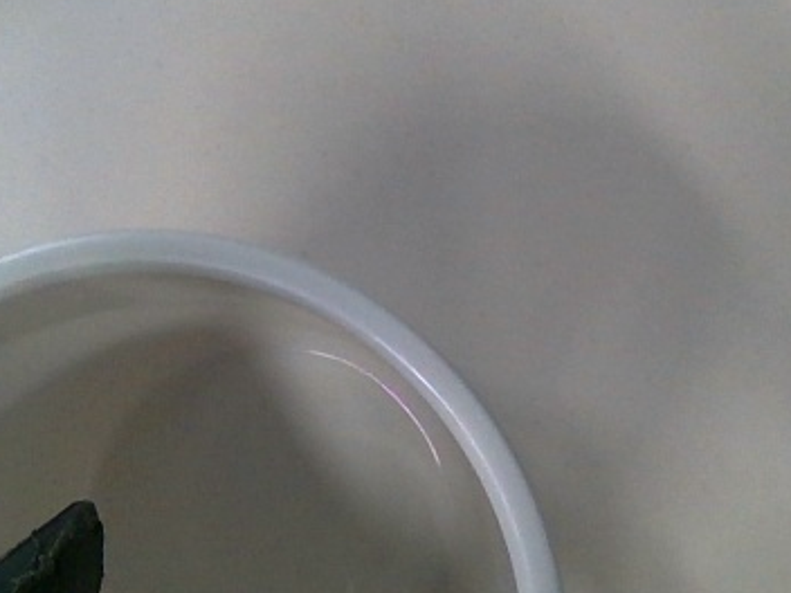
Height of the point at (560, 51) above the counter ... 0.0 in
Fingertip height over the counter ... 3.5 in
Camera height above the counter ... 7.5 in
